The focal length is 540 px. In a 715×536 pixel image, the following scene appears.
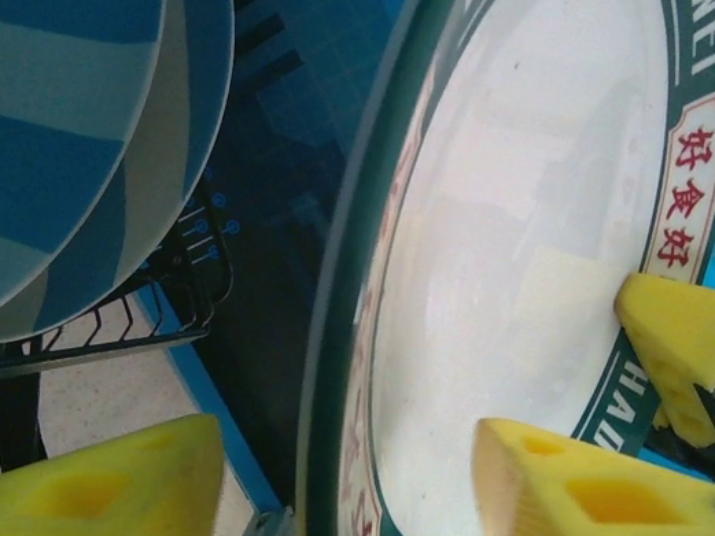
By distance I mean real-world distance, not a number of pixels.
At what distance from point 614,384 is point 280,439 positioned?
609mm

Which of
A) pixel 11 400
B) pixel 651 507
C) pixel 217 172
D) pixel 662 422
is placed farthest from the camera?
pixel 217 172

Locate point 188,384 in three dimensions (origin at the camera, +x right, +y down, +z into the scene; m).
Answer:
(-0.216, 0.149, 0.682)

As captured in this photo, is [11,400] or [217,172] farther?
[217,172]

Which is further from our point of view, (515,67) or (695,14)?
(695,14)

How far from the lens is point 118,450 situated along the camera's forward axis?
75 mm

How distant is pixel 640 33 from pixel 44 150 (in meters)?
0.171

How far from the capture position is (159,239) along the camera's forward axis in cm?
17.3

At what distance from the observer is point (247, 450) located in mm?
744

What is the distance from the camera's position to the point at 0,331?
0.607 feet

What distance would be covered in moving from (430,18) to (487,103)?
56 millimetres

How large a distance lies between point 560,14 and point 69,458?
123 mm

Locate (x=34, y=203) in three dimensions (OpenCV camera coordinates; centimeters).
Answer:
(-9.2, -1.8, 14.7)

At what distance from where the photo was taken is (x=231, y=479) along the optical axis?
0.677 meters

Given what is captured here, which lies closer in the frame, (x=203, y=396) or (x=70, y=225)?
(x=70, y=225)

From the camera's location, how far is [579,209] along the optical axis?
0.513 ft

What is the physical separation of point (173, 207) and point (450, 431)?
11.0 cm

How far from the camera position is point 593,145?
15.3 centimetres

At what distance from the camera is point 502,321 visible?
0.138m

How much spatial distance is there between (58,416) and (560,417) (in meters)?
0.480

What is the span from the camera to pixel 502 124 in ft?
0.373

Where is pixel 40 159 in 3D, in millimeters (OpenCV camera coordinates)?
(-91, -31, 149)

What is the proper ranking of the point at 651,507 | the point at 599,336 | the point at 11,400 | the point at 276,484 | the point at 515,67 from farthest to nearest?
the point at 276,484 > the point at 11,400 > the point at 599,336 > the point at 515,67 > the point at 651,507
